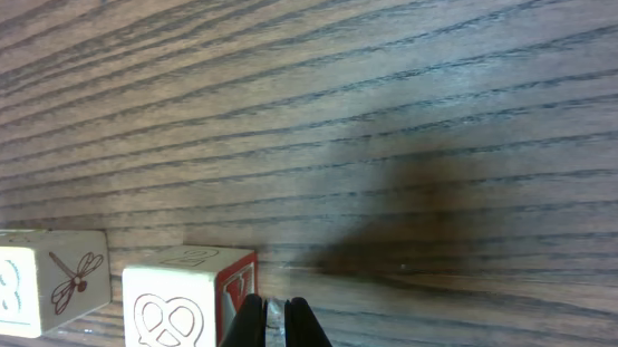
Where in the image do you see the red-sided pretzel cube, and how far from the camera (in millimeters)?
[173,317], 95 millimeters

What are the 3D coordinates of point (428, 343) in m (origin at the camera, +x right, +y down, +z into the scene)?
(0.036, 0.051, 0.109)

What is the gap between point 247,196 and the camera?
123 millimetres

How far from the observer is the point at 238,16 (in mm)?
121

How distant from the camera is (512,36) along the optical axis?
101 mm

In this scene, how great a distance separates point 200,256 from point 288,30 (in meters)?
0.08

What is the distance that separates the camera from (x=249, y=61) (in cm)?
12.1

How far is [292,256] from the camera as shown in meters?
0.12

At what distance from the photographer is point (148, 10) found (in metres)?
0.13

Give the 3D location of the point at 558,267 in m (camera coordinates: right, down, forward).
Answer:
(0.067, 0.025, 0.100)

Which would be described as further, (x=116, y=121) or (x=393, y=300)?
(x=116, y=121)

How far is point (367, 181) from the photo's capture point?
11.2cm

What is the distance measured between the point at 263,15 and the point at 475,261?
100 mm

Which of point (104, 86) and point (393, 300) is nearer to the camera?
point (393, 300)

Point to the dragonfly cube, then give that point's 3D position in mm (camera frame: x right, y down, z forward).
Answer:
(45,282), at (-87, 36, 112)

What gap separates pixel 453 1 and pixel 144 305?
0.12 metres

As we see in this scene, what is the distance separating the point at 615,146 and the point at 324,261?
8.4 centimetres

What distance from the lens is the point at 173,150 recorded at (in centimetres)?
12.9
